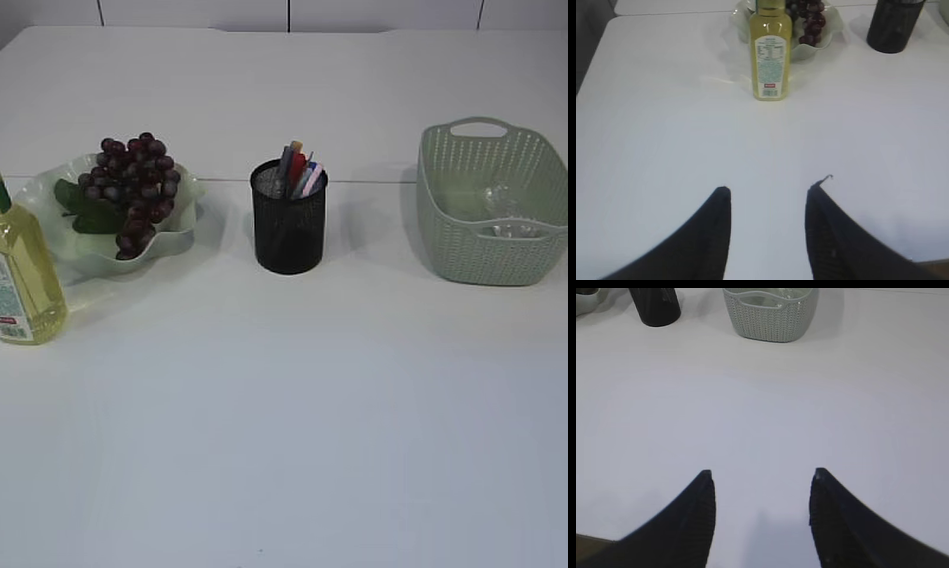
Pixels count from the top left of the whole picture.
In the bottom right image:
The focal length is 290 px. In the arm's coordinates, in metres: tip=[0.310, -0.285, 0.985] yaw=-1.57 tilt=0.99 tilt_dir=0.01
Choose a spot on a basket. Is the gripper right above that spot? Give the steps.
Basket: pixel (770, 314)
Spot straight below the gripper: (759, 552)
Offset right in the picture ≈ 0.022 m
Offset up in the picture ≈ 0.346 m
Picture right, in the arm's axes = (cos(yaw), sin(yaw)) = (cos(-1.57), sin(-1.57)) = (0.001, -1.000)
Picture up, in the arm's axes = (-sin(yaw), cos(yaw)) = (1.000, 0.001)
Move = offset right × picture right + offset up × picture up = 0.022 × (0.001, -1.000) + 0.346 × (1.000, 0.001) = (0.346, -0.022) m
Target = tip + move = (0.310, -0.285) + (0.346, -0.022) = (0.656, -0.307) m
Length of the move = √(0.346² + (-0.022)²) = 0.347 m
Lined up (within 0.02 m)? 0.347 ≥ 0.02, so no
